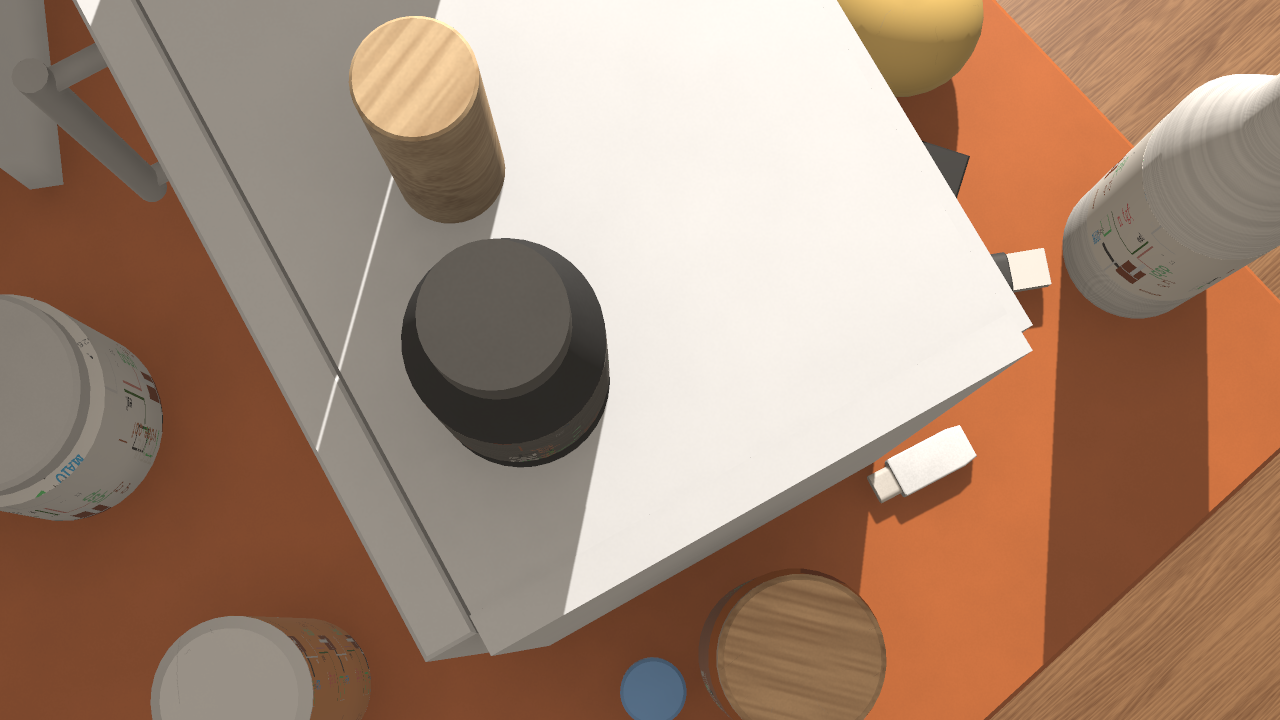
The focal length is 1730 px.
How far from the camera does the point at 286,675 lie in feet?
1.844

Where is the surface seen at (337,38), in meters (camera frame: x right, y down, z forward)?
(-0.077, -0.081, 0.438)

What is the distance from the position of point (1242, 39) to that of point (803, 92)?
111.9 centimetres

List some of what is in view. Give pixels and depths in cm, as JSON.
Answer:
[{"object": "cylinder", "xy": [653, 690], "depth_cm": 66.6}]

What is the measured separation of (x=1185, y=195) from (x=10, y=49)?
44.5 centimetres

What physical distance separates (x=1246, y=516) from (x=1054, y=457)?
742 millimetres

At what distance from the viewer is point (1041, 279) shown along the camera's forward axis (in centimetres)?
70.7

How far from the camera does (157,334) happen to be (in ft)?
2.347

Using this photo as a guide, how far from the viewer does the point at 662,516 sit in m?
0.419

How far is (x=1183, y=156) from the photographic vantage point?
22.63 inches

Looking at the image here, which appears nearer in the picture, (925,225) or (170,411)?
(925,225)

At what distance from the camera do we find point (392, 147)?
366 millimetres

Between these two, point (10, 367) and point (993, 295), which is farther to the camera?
point (10, 367)

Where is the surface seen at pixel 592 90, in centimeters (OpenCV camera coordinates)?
(-1.2, -6.8, 43.6)

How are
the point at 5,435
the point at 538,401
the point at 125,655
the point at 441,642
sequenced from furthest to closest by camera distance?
the point at 125,655, the point at 5,435, the point at 441,642, the point at 538,401

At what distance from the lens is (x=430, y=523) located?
1.375 feet

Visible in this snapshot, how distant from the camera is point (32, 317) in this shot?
24.04 inches

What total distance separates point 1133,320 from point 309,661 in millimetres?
365
